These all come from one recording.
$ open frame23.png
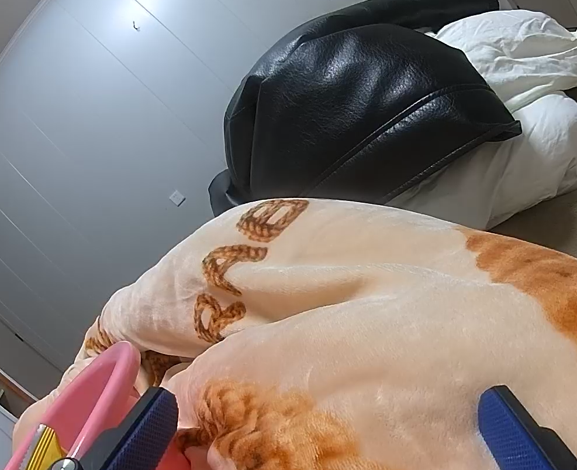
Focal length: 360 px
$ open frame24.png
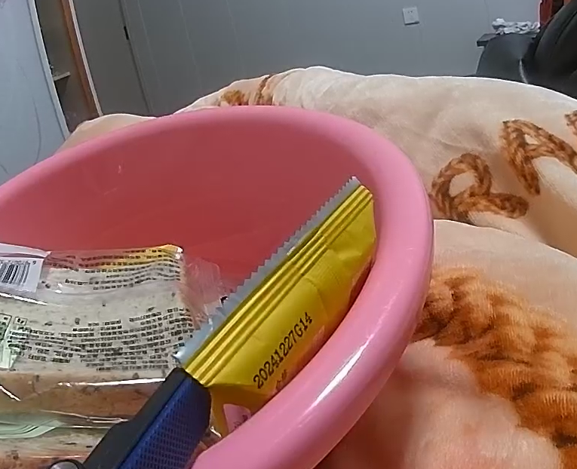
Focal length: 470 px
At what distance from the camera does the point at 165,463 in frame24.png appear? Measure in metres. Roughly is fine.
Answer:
0.1 meters
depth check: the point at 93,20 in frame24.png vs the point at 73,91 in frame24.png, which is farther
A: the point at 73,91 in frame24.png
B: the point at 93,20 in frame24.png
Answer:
B
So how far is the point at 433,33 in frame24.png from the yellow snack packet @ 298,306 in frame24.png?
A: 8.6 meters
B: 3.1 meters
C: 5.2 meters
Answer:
B
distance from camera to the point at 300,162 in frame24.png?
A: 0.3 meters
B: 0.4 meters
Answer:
A
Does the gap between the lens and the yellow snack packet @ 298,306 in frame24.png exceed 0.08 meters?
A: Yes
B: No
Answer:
A
